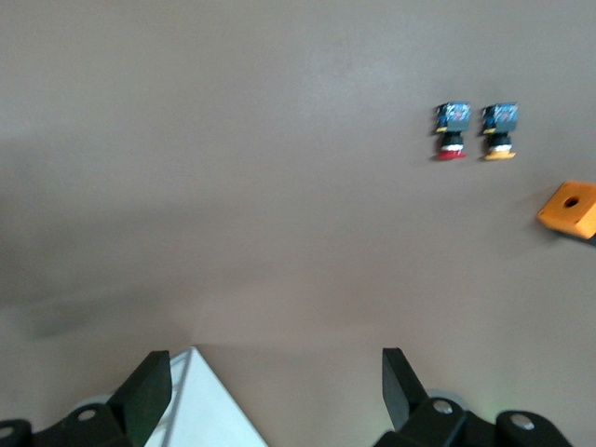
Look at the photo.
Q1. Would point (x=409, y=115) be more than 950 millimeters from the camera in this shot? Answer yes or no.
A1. No

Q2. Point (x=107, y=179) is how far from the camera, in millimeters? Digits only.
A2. 484

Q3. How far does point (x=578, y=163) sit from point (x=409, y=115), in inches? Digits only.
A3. 11.8

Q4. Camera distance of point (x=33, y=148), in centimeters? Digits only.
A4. 46.3

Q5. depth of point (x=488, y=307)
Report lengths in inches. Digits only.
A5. 24.0

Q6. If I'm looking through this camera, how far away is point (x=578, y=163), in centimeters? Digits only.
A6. 57.1

